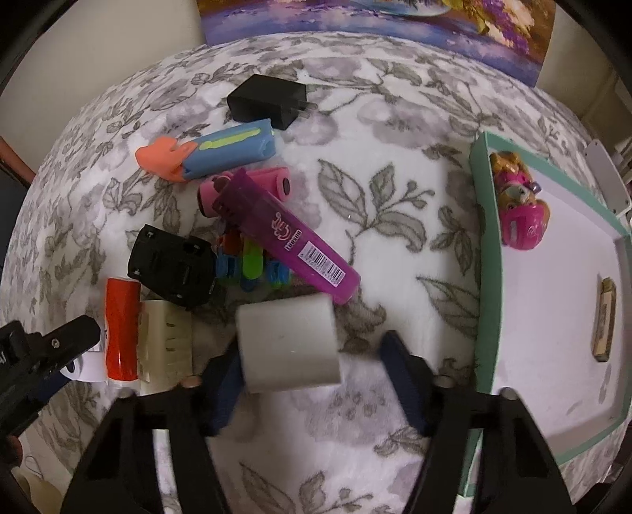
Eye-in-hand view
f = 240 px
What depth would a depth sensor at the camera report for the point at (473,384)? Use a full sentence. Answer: In camera coordinates, the point at (473,384) has a depth of 0.107m.
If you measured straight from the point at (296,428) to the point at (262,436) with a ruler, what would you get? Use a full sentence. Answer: Measured point to point, the point at (296,428) and the point at (262,436) are 0.020m apart.
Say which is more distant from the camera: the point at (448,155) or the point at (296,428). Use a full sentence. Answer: Of the point at (448,155) and the point at (296,428), the one farther from the camera is the point at (448,155).
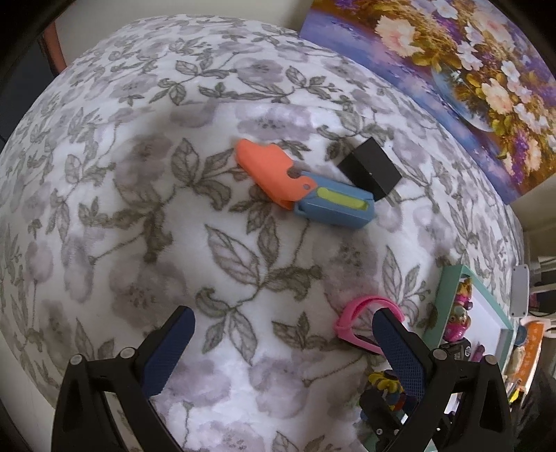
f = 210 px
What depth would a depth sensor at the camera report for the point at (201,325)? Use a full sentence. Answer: In camera coordinates, the point at (201,325) has a depth of 0.142m.
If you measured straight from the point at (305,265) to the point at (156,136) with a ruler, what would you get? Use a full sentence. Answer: Measured point to point, the point at (305,265) and the point at (156,136) are 0.183m apart.
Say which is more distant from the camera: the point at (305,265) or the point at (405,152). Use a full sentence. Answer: Of the point at (305,265) and the point at (405,152), the one farther from the camera is the point at (405,152).
